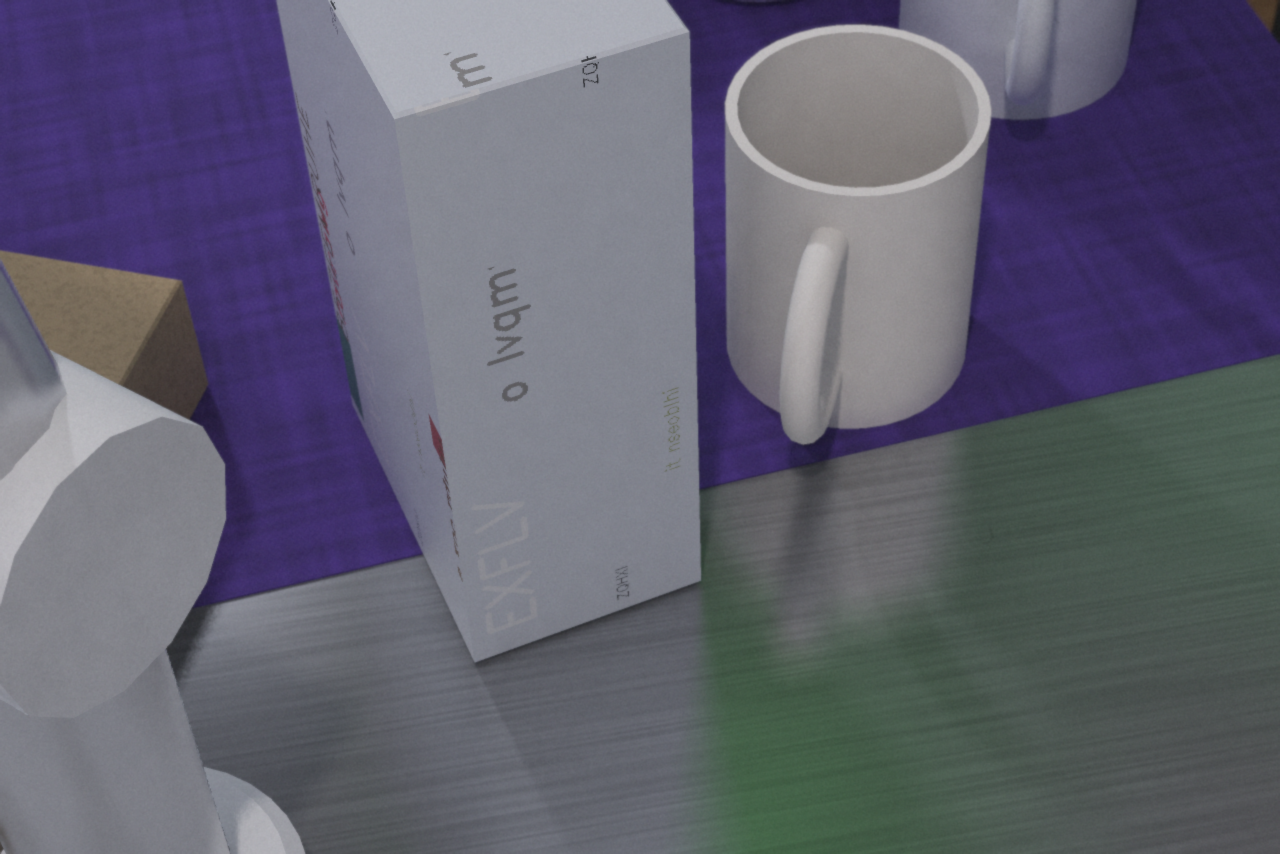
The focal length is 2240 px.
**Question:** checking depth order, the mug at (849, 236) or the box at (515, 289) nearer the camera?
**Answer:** The box

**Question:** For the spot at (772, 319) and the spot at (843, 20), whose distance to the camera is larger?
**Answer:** The spot at (843, 20)

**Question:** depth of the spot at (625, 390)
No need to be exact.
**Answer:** 50 cm

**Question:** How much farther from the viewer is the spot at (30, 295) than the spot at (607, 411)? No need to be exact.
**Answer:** 8 cm

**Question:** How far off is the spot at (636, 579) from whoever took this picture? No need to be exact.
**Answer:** 56 cm

